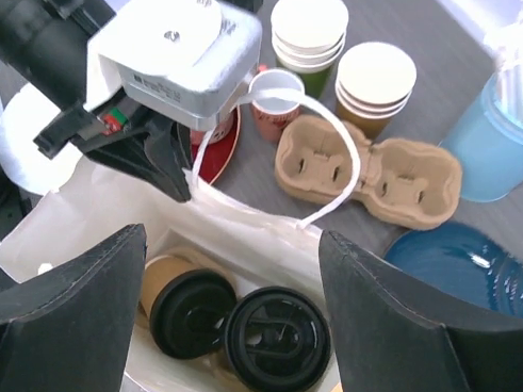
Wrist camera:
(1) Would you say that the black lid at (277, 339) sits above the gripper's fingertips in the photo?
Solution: No
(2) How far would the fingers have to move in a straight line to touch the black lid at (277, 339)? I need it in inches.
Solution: 8.5 inches
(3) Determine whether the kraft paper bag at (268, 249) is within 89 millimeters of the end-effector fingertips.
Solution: No
